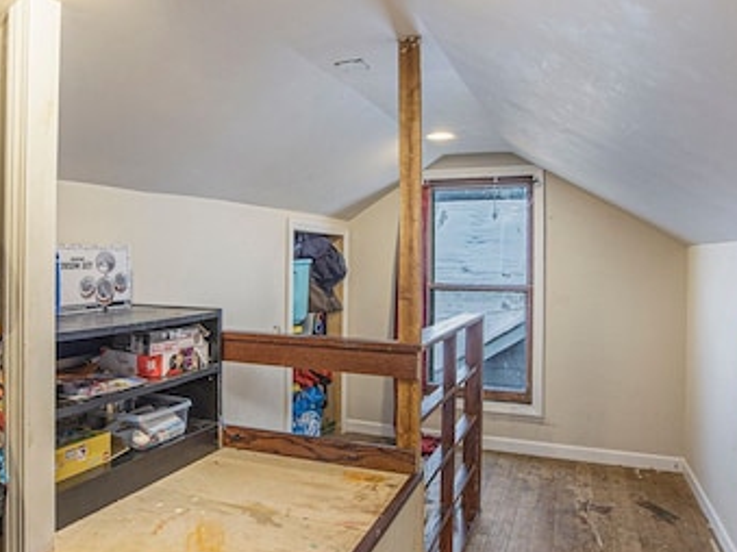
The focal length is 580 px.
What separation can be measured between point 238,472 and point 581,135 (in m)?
1.80

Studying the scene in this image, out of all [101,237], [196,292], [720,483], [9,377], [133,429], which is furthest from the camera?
[720,483]

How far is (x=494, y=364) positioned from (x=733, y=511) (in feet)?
5.76

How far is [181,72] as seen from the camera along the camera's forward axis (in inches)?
68.3

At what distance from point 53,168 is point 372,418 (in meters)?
3.69

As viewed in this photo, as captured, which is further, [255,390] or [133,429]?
[255,390]

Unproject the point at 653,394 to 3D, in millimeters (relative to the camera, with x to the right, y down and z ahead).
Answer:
(1844, 769, 4091)

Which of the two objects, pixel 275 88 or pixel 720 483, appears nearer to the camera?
pixel 275 88

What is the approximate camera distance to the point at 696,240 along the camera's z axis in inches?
139

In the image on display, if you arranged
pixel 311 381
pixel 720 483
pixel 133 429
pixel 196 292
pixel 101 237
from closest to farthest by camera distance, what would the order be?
pixel 133 429 → pixel 101 237 → pixel 196 292 → pixel 720 483 → pixel 311 381

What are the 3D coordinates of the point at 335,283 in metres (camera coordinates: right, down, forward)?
(-0.27, 0.05, 4.26)

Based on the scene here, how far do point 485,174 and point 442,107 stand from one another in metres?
1.41

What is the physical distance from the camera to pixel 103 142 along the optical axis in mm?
1818

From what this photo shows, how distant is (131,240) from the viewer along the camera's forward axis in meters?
2.20

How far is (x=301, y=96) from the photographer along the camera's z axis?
230cm

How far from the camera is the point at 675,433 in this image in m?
4.07

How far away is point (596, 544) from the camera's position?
302 cm

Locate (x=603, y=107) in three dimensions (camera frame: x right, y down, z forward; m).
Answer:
(0.68, -0.50, 1.78)

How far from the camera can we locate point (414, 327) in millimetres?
2069

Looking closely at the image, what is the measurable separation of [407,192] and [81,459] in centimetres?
134

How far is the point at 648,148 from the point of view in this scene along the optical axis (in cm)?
200

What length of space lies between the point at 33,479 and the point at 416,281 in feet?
4.37
